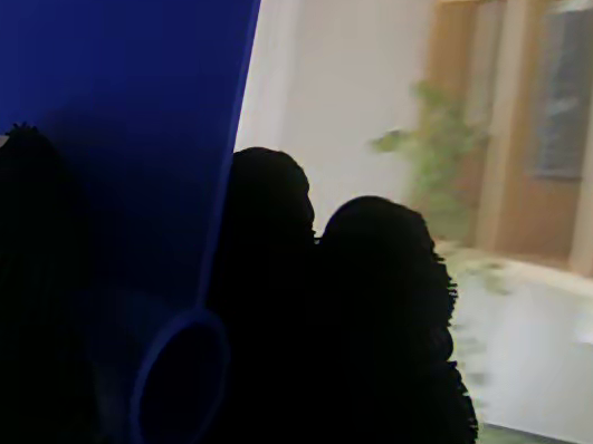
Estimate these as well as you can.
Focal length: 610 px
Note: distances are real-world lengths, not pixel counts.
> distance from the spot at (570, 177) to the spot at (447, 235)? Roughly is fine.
5 cm
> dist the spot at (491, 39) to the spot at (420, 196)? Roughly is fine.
7 cm
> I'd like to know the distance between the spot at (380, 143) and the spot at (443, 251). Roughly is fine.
6 cm
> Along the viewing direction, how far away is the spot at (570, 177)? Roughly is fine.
28 cm
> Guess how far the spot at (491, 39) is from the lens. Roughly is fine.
29 cm
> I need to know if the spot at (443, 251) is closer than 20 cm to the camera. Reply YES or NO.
NO
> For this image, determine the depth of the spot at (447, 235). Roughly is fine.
29 cm
